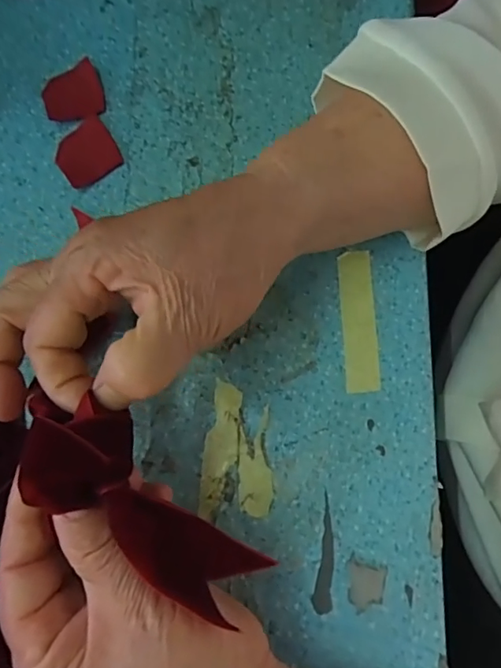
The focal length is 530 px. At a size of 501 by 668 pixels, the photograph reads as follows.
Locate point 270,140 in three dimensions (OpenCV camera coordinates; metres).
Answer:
(0.012, -0.111, 0.306)

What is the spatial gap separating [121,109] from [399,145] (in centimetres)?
16.8

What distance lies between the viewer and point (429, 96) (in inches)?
9.38

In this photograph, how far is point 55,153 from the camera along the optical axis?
304mm

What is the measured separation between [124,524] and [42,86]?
25.6 cm

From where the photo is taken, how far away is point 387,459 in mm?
271

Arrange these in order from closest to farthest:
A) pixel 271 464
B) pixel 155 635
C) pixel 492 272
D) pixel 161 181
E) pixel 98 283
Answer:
1. pixel 155 635
2. pixel 98 283
3. pixel 271 464
4. pixel 161 181
5. pixel 492 272

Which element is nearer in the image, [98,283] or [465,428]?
[98,283]

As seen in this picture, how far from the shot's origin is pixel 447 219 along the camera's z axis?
0.260m

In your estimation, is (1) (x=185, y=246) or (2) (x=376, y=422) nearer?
(1) (x=185, y=246)

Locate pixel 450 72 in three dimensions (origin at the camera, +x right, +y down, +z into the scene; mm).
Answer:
(88, -116, 236)

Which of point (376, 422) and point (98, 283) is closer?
point (98, 283)

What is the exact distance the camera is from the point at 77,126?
0.306 meters

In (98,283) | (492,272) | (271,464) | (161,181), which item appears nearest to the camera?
(98,283)

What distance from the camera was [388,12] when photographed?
0.321 m

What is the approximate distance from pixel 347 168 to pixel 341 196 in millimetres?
12

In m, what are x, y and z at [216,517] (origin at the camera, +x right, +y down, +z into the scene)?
(-0.017, 0.091, 0.264)

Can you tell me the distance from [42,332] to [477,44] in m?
0.223

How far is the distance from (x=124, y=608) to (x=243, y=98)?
0.878ft

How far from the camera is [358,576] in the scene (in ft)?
0.850

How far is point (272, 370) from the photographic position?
0.281 metres

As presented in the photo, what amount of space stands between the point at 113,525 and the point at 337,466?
12.1cm

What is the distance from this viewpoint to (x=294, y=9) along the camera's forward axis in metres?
0.322
